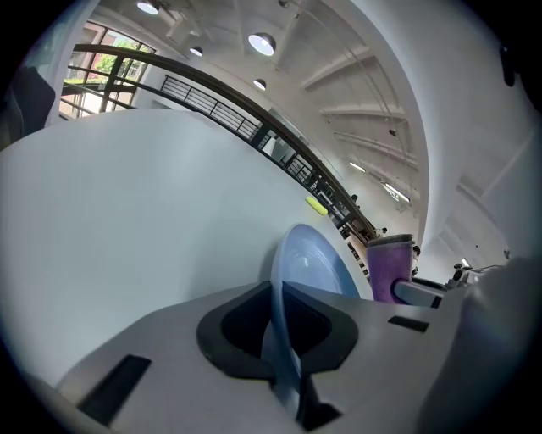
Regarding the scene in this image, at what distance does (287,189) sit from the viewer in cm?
54.0

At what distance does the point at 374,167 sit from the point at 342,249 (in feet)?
20.869

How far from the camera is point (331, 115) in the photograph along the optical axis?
4.448m

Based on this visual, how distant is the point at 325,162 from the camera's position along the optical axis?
6790 millimetres

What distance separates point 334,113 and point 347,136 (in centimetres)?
127.6

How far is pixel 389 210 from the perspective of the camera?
4.315 metres

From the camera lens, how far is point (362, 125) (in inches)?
134.07

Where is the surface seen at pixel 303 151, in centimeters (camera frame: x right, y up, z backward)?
(23.9, 50.3, -85.1)

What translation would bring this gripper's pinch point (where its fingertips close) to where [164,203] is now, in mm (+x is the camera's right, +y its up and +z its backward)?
(-129, 72, -12)

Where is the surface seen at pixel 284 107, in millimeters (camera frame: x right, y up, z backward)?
(622, 5261, -4798)

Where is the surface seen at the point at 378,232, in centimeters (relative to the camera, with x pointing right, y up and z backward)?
(418.6, -48.5, -412.9)

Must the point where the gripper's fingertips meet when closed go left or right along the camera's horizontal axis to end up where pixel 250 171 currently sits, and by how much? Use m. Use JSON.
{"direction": "left", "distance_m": 0.072}

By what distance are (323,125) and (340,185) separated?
6.524 meters

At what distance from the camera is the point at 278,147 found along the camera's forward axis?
6.711 meters

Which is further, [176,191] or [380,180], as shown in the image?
[380,180]

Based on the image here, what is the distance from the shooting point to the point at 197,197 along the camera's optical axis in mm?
165

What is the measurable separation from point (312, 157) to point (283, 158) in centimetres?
722.3

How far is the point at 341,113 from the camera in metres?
3.616

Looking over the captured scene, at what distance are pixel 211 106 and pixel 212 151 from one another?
22.235 ft

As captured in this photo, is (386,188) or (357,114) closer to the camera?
(357,114)

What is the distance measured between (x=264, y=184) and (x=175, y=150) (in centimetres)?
25.5

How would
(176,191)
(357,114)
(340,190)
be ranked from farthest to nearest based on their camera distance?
(357,114), (340,190), (176,191)

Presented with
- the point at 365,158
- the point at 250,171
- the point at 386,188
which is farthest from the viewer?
the point at 365,158

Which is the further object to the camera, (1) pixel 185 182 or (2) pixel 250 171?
(2) pixel 250 171

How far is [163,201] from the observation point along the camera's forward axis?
12.3cm

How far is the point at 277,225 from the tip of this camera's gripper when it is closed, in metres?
0.164
